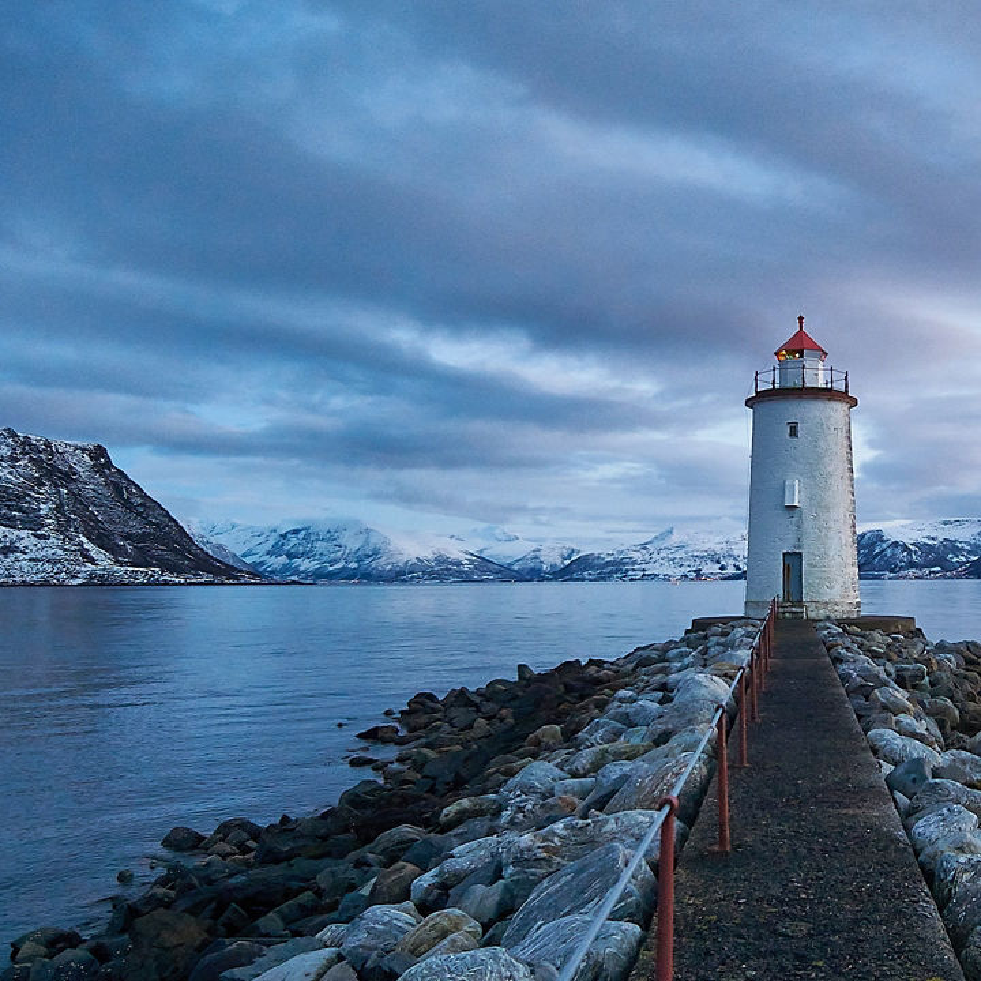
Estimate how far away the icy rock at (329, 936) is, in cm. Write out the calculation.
Edges: (314, 936), (344, 936)
Physical span ≈ 18.5 cm
Span in pixels = 344 - 314 = 30 px
Focal length ≈ 1000 px
Depth = focal length × physical span / span in pixels = 1000 × 18.5 / 30 = 616.7 cm
